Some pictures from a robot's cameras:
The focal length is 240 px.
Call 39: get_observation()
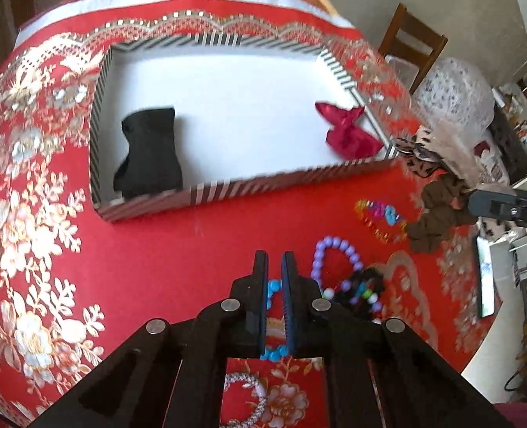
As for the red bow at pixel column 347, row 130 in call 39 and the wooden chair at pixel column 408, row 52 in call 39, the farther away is the wooden chair.
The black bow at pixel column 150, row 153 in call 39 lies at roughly 0.157 metres from the camera.
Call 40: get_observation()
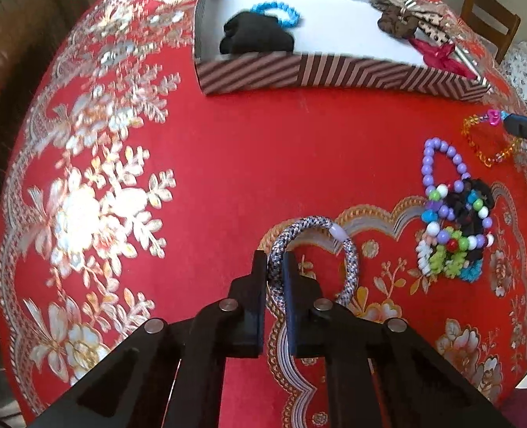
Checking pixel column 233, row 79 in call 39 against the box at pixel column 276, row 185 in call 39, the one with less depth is the box at pixel column 276, row 185 in call 39.
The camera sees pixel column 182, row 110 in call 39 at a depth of 0.234 metres.
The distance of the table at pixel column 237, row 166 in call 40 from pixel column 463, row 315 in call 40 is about 0.209 metres.
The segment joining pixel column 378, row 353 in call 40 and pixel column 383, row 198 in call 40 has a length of 0.118 metres.
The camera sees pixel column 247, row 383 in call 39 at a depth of 0.163 metres.
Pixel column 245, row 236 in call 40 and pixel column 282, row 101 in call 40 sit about 0.108 metres from each other.
